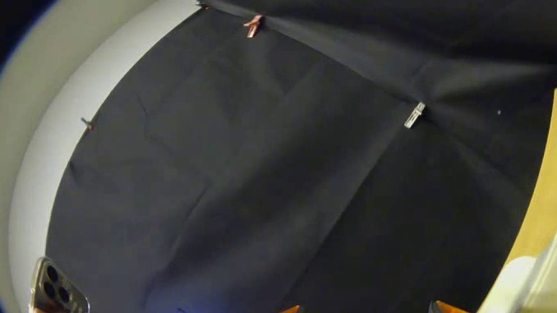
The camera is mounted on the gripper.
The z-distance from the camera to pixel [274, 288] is 28.1 inches.
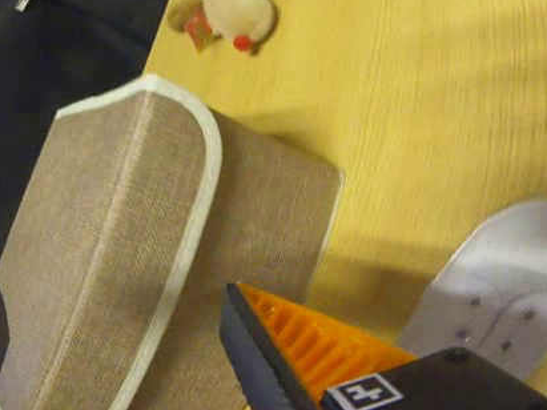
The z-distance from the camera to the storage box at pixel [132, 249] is 8.4 inches.
